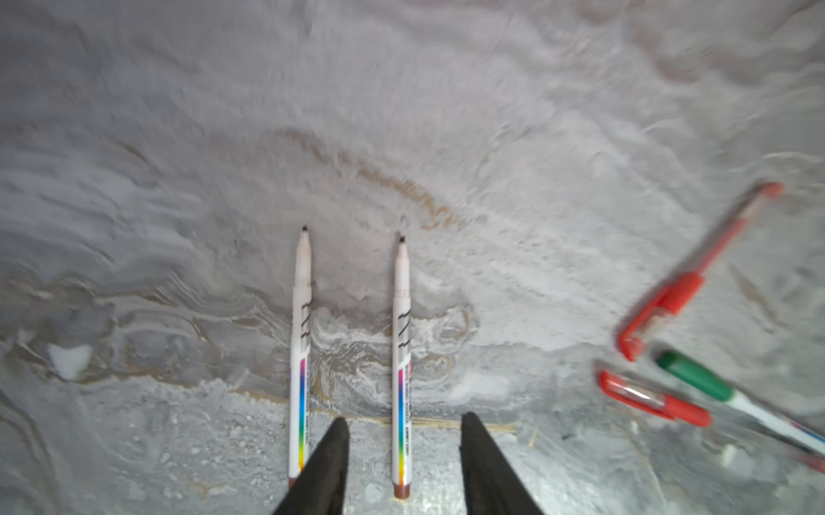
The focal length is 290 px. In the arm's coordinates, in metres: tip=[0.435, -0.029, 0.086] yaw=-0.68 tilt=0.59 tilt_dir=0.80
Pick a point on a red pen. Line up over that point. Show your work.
Red pen: pixel (625, 390)
Spot straight below the gripper: (393, 378)
Gap right in the image: about 0.135 m
Gap up in the image: about -0.008 m
Image right, in the arm's axes = (cos(yaw), sin(yaw)) = (cos(-0.68), sin(-0.68)) = (0.778, -0.629)
Image up, in the arm's axes = (-sin(yaw), cos(yaw)) = (0.629, 0.778)
Move = gap right * image right + gap up * image up = 0.135 * (0.778, -0.629) + (-0.008) * (0.629, 0.778) = (0.100, -0.091) m
Target = tip + move = (0.435, -0.029) + (0.100, -0.091) = (0.535, -0.120) m
Length of the move = sqrt(0.100^2 + (-0.091)^2) = 0.135 m
Lined up before moving (within 0.02 m)? 0.135 >= 0.02, so no
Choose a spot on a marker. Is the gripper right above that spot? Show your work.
Marker: pixel (302, 292)
Spot straight below the gripper: (393, 378)
Gap right in the image: about -0.051 m
Gap up in the image: about 0.045 m
Image right, in the arm's axes = (cos(yaw), sin(yaw)) = (cos(-0.68), sin(-0.68)) = (0.778, -0.629)
Image up, in the arm's axes = (-sin(yaw), cos(yaw)) = (0.629, 0.778)
Move = gap right * image right + gap up * image up = -0.051 * (0.778, -0.629) + 0.045 * (0.629, 0.778) = (-0.011, 0.067) m
Target = tip + move = (0.435, -0.029) + (-0.011, 0.067) = (0.424, 0.038) m
Length of the move = sqrt((-0.011)^2 + 0.067^2) = 0.068 m
Lined up (within 0.02 m)? 0.068 >= 0.02, so no
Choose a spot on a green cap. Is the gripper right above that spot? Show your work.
Green cap: pixel (674, 362)
Spot straight below the gripper: (393, 378)
Gap right in the image: about 0.165 m
Gap up in the image: about 0.007 m
Image right, in the arm's axes = (cos(yaw), sin(yaw)) = (cos(-0.68), sin(-0.68)) = (0.778, -0.629)
Image up, in the arm's axes = (-sin(yaw), cos(yaw)) = (0.629, 0.778)
Move = gap right * image right + gap up * image up = 0.165 * (0.778, -0.629) + 0.007 * (0.629, 0.778) = (0.133, -0.098) m
Target = tip + move = (0.435, -0.029) + (0.133, -0.098) = (0.568, -0.127) m
Length of the move = sqrt(0.133^2 + (-0.098)^2) = 0.165 m
Lined up (within 0.02 m)? 0.165 >= 0.02, so no
